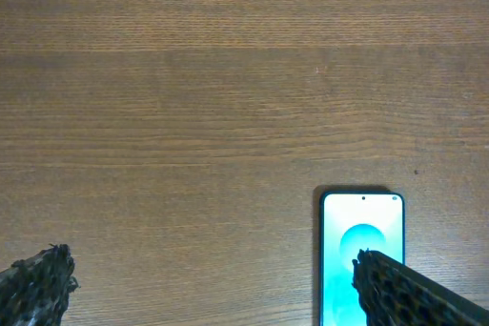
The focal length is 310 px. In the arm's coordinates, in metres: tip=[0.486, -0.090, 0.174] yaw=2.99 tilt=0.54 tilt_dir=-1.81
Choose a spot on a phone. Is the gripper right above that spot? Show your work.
Phone: pixel (363, 215)
Going straight down, the gripper lands at: (206, 210)
Error right in the picture ≈ 0.141 m
Error up in the picture ≈ -0.003 m
Picture right, in the arm's axes = (cos(yaw), sin(yaw)) = (cos(2.99), sin(2.99)) = (-0.989, 0.151)
Picture up, in the arm's axes = (-sin(yaw), cos(yaw)) = (-0.151, -0.989)
Move = error right · picture right + error up · picture up = 0.141 · (-0.989, 0.151) + (-0.003) · (-0.151, -0.989) = (-0.139, 0.024) m
Goal = tip + move = (0.486, -0.090) + (-0.139, 0.024) = (0.347, -0.066) m
Distance to move = √((-0.139)² + 0.024²) = 0.141 m
Lined up (within 0.02 m)? 0.141 ≥ 0.02, so no
